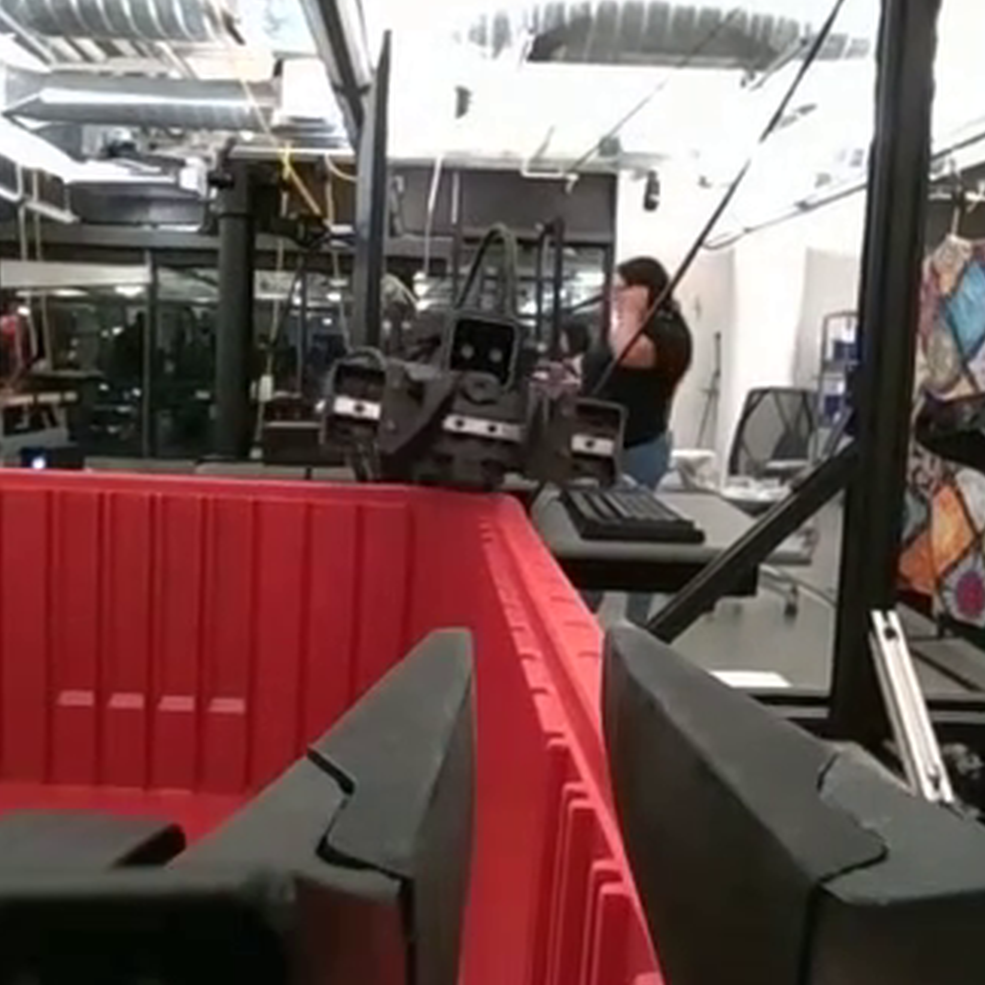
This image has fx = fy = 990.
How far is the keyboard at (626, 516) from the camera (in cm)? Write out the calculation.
Real size ≈ 15.6 cm
Edge pixels: (573, 516), (685, 516)
Apparent size = 685 - 573 = 112 px
Distance from the camera = focal length · real size / apparent size = 990 · 15.6 / 112 = 137.9 cm
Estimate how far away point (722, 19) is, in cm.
524.3
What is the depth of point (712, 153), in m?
6.31
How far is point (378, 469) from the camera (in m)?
0.62
